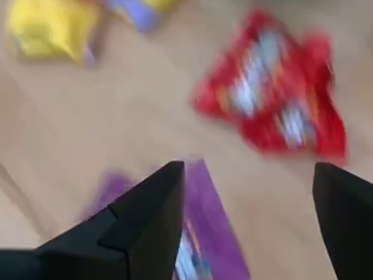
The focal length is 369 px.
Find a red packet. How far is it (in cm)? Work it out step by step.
Location: (274, 89)
Edges: (205, 113), (294, 39)
Size in the image = √((294 − 205)² + (113 − 39)²) = 116 px
Physical size ≈ 7.4 cm
Depth = focal length × physical size / size in the image = 369 × 7.4 / 116 = 23.5 cm
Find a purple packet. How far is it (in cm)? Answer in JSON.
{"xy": [191, 251], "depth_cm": 22.2}
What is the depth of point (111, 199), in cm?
24.3
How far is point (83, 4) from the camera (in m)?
0.273
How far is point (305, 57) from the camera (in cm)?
22.4
